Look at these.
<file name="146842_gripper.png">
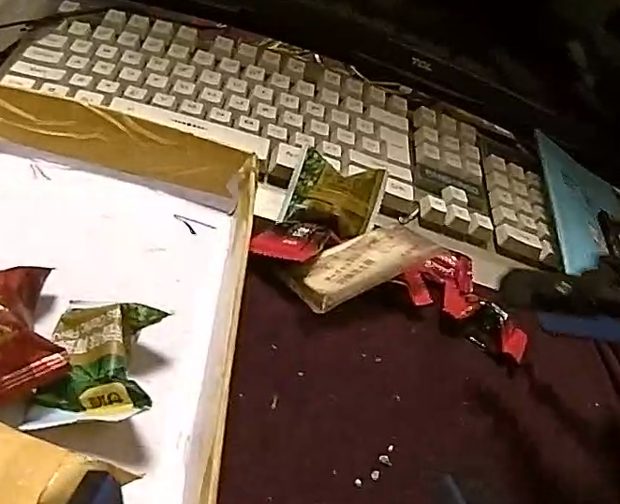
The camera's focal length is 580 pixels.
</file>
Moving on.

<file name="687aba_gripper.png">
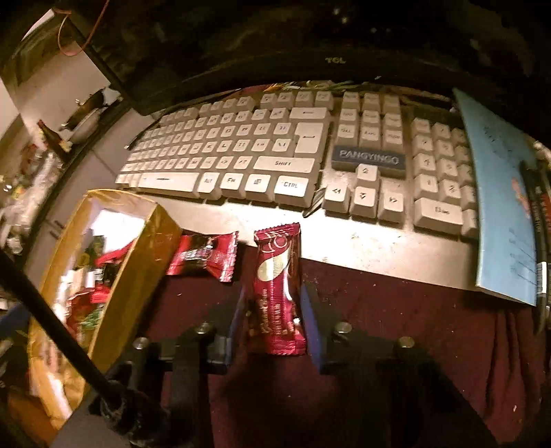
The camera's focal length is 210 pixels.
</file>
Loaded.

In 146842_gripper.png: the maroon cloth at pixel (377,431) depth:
24.8 cm.
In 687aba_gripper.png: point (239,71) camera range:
18.7 cm.
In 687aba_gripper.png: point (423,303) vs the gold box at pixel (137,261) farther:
The gold box at pixel (137,261).
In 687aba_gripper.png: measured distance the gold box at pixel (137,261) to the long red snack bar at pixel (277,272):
10.5 cm.
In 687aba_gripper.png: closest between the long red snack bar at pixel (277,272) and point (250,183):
The long red snack bar at pixel (277,272).
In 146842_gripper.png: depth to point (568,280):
22.4 cm.
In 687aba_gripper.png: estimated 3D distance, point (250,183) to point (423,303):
14.2 cm.
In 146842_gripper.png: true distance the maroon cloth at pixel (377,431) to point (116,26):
32.7 cm.
